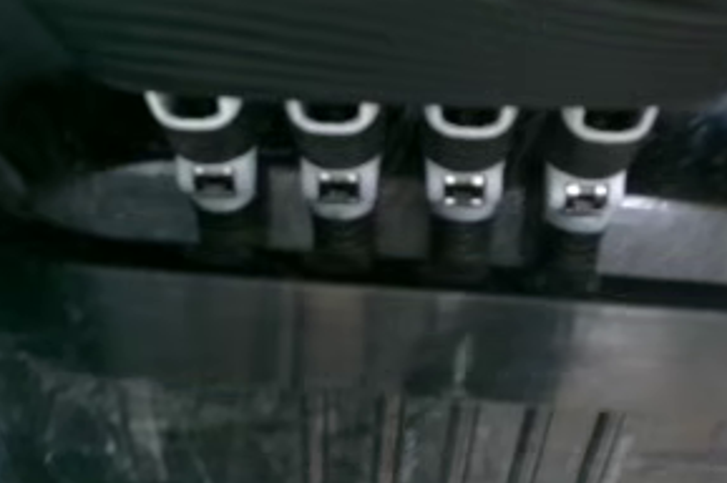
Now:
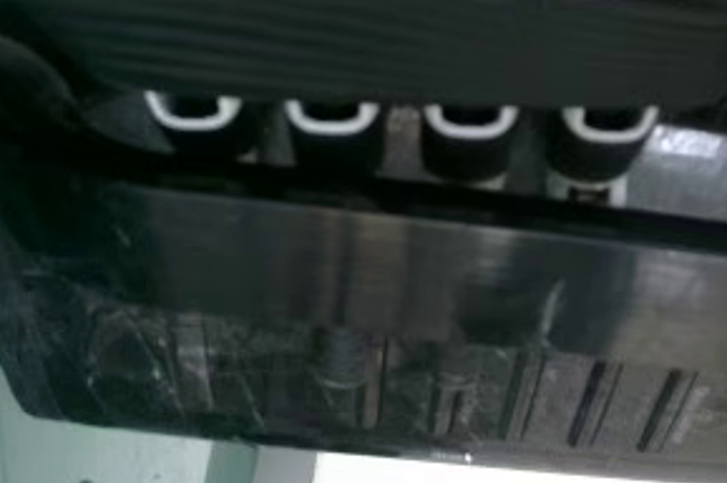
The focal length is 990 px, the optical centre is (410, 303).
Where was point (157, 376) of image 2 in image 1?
[111, 450]
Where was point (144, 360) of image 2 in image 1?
[98, 436]
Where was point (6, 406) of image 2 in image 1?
out of view
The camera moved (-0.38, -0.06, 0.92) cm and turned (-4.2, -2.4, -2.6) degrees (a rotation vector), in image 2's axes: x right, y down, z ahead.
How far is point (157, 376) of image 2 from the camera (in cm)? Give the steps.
Same point in image 1: (111, 450)
Lens distortion: too large to triangulate
Depth ≈ 22.7 cm
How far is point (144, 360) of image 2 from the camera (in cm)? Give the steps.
Same point in image 1: (98, 436)
Lens distortion: too large to triangulate
Depth ≈ 22.2 cm
